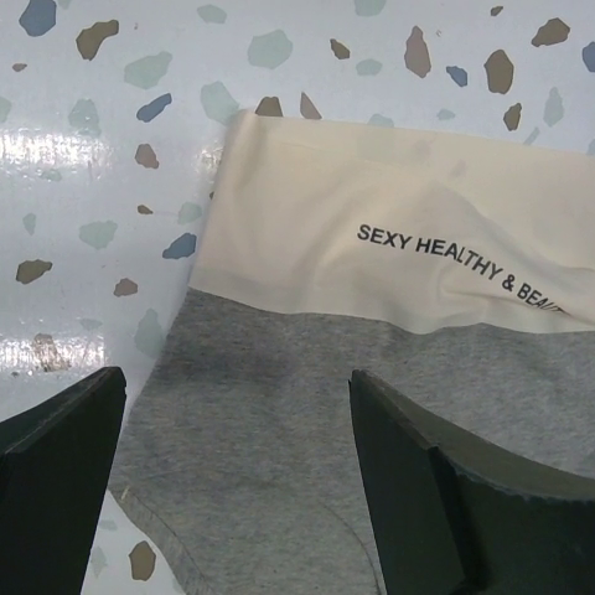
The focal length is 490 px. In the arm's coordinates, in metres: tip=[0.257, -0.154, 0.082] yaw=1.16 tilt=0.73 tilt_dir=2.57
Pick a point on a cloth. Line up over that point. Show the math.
Cloth: pixel (317, 284)
Where the gripper would land: (221, 338)
Error right in the image ≈ 0.044 m
Error up in the image ≈ 0.024 m
Image right, in the arm's axes = (cos(yaw), sin(yaw)) = (cos(1.16), sin(1.16)) = (0.399, 0.917)
Image up, in the arm's axes = (-sin(yaw), cos(yaw)) = (-0.917, 0.399)
Move = error right × image right + error up × image up = 0.044 × (0.399, 0.917) + 0.024 × (-0.917, 0.399) = (-0.004, 0.050) m
New position = tip + move = (0.257, -0.154) + (-0.004, 0.050) = (0.253, -0.104) m
Length of the move = √((-0.004)² + 0.050²) = 0.050 m
Lined up to begin with (within 0.02 m)? 0.050 ≥ 0.02, so no
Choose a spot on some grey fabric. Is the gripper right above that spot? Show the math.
Grey fabric: pixel (237, 471)
Where the gripper would land: (221, 338)
Error right in the image ≈ 0.008 m
Error up in the image ≈ -0.065 m
Image right, in the arm's axes = (cos(yaw), sin(yaw)) = (cos(1.16), sin(1.16)) = (0.399, 0.917)
Image up, in the arm's axes = (-sin(yaw), cos(yaw)) = (-0.917, 0.399)
Move = error right × image right + error up × image up = 0.008 × (0.399, 0.917) + (-0.065) × (-0.917, 0.399) = (0.063, -0.019) m
New position = tip + move = (0.257, -0.154) + (0.063, -0.019) = (0.320, -0.173) m
Length of the move = √(0.063² + (-0.019)²) = 0.066 m
Lined up (within 0.02 m)? 0.066 ≥ 0.02, so no
